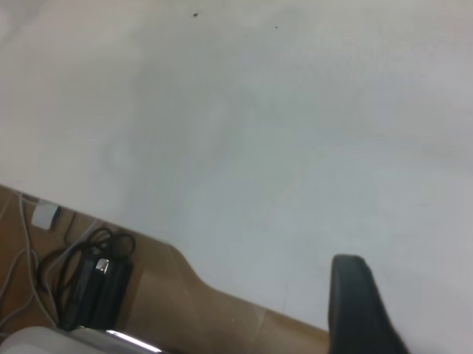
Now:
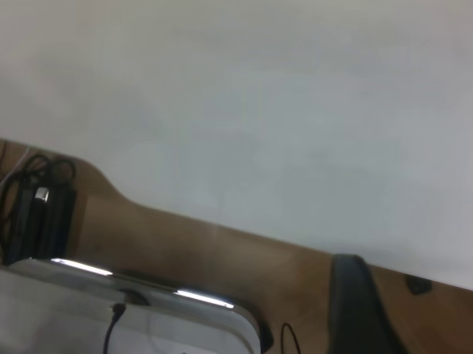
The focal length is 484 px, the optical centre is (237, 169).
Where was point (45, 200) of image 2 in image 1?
[104, 271]
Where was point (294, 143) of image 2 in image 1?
[354, 244]
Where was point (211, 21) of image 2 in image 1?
[285, 133]
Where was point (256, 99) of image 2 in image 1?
[321, 202]
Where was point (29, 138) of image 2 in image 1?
[123, 221]
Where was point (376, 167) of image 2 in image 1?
[430, 273]
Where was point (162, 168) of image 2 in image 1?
[233, 256]
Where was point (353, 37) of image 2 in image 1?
[411, 154]
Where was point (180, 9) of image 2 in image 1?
[260, 122]
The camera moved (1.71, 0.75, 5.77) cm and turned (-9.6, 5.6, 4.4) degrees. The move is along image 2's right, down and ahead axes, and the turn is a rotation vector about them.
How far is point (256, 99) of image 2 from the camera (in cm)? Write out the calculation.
In image 1: (321, 202)
Lens distortion: small
Without the rotation = (321, 202) rotated by (9.6, -5.6, -4.4) degrees = (272, 116)
Parallax in y = 116 - 99 = 17 px
Pixels from centre = 116 - 169 = -53 px
Depth = (focal length * move down - pixels from centre * move ahead) / parallax = (484 * 0.75 - (-53) * 5.77) / 17 = (363 - (-305.81)) / 17 = 668.81 / 17 = 39.3 cm
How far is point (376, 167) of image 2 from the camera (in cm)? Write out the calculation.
In image 1: (430, 273)
Lens distortion: small
Without the rotation = (430, 273) rotated by (9.6, -5.6, -4.4) degrees = (378, 176)
Parallax in y = 176 - 167 = 9 px, too small to triangulate
Depth ≈ 38.5 cm
